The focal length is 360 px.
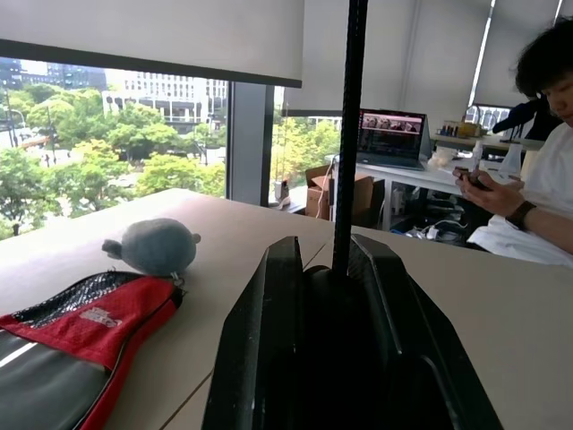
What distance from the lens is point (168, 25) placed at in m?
0.689

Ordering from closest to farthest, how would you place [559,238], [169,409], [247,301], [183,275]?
[247,301] → [169,409] → [183,275] → [559,238]

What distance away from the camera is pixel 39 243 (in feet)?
1.593

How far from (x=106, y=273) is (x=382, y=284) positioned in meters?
0.393

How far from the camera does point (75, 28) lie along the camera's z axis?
540mm

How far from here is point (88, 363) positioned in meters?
0.268

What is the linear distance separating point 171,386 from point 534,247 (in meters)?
0.861

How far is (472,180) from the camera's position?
2.821ft

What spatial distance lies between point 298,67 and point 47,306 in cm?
109.8

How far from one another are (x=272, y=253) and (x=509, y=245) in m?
0.912

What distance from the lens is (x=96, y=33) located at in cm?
57.0

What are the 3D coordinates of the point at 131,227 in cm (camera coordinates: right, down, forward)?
(-17.9, 1.4, 40.3)

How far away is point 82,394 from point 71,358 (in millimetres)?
39

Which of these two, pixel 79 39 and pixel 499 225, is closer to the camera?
pixel 79 39

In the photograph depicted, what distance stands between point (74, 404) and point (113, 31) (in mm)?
586

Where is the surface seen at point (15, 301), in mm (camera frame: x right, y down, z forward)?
(-270, 85, 346)

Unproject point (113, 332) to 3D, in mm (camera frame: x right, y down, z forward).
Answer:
(-147, 98, 294)

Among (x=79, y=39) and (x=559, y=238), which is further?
(x=559, y=238)

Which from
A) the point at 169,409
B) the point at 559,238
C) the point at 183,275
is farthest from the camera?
the point at 559,238

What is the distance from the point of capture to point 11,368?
258 mm

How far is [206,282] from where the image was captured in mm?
415

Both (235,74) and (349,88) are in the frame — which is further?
(235,74)

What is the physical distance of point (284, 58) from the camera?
111.3 centimetres
